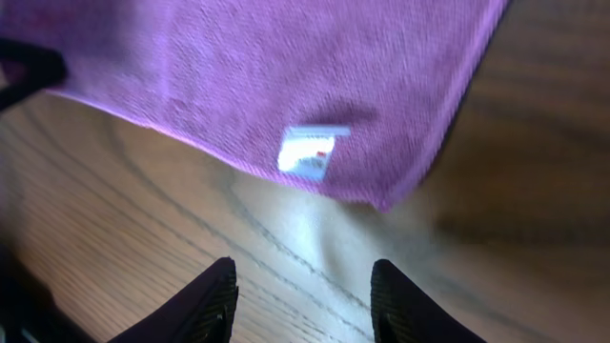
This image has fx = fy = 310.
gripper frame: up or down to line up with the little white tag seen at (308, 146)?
Up
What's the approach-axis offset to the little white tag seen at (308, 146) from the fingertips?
4.5 centimeters
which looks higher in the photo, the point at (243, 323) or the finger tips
The finger tips
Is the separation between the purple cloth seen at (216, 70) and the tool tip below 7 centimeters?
No
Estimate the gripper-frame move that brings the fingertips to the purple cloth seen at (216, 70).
Left 4.0 centimeters, up 5.3 centimeters, forward 7.8 centimeters
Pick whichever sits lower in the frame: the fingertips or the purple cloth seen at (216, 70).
The fingertips
